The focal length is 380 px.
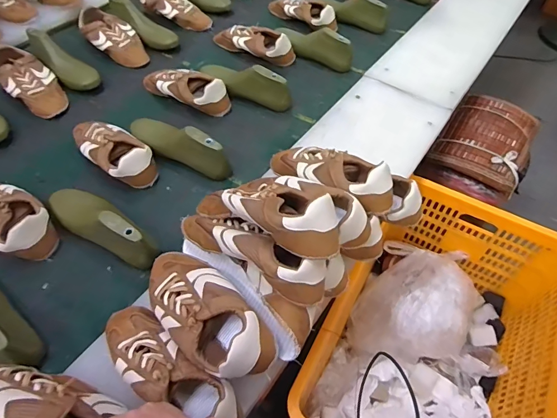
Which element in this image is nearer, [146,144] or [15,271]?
[15,271]

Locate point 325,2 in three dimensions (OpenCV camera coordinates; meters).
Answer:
(0.148, -0.635, 1.158)

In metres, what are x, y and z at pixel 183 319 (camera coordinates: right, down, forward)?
(-0.125, 0.147, 0.519)

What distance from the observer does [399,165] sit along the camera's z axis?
0.780 metres

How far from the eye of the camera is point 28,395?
1.355 feet

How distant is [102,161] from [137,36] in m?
0.481

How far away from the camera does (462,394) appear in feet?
2.866

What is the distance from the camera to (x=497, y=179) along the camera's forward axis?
3.140 feet

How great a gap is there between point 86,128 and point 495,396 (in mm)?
1104

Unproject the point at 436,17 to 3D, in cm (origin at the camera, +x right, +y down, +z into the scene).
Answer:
(48.4, -58.4, 112.1)

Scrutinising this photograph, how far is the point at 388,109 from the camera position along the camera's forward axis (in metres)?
0.891

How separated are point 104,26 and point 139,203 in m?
0.575

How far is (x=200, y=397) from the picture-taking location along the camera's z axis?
0.527 meters

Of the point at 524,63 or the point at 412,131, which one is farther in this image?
the point at 524,63

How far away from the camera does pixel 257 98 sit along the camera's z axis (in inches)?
37.16

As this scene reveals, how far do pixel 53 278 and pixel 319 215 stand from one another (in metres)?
0.512

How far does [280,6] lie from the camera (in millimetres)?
1220

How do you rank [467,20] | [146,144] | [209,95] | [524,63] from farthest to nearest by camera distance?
1. [524,63]
2. [467,20]
3. [209,95]
4. [146,144]

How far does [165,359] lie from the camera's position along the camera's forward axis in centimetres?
50.3

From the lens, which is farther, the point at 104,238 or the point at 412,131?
the point at 412,131

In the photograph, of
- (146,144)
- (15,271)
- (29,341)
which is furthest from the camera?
(146,144)

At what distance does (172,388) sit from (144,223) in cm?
39.0

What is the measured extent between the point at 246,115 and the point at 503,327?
0.876 metres
